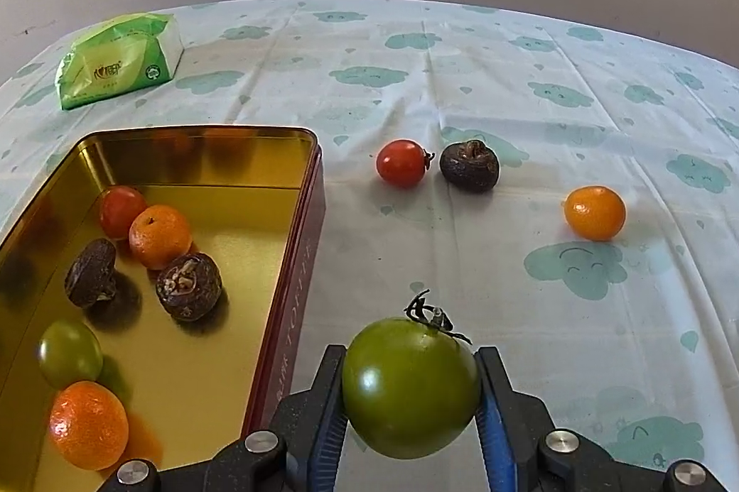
what depth is the brown fruit located at (470,167) at
I need it in centimeters. Use a full sentence.
Answer:
By my estimate, the brown fruit located at (470,167) is 27.1 cm from the camera.
which of the red tomato located at (402,162) and the green tissue pack located at (121,60) does the camera see from farther away
Use a full sentence.
Answer:
Measured from the camera, the farther of the red tomato located at (402,162) and the green tissue pack located at (121,60) is the green tissue pack.
The red tomato located at (402,162) — how wide is it in reality, in centimeters? Use a full sentence.
Answer:
The red tomato located at (402,162) has a width of 3.3 cm.
How wide is the green tomato located at (408,390) from the gripper's point of view, in centimeters? Use a full sentence.
Answer:
The green tomato located at (408,390) has a width of 3.5 cm.
What is the depth value of the green tomato located at (408,390), in centimeters? Use a full sentence.
Answer:
Along the camera's viewing axis, the green tomato located at (408,390) is 9.5 cm out.
What distance separates the gold-lined tin located at (302,219) from the red tomato located at (402,162), in centimeters? Use a full sentence.
Answer:
The gold-lined tin located at (302,219) and the red tomato located at (402,162) are 9.2 cm apart.
Estimate depth: the gold-lined tin located at (302,219). I need it in centimeters. Use a full sentence.
Answer:
In camera coordinates, the gold-lined tin located at (302,219) has a depth of 19.8 cm.
From the brown fruit located at (470,167), how far is the orange located at (594,213), in centimeters? Use a full sentence.
Answer:
The 3D distance between the brown fruit located at (470,167) and the orange located at (594,213) comes to 8.3 cm.
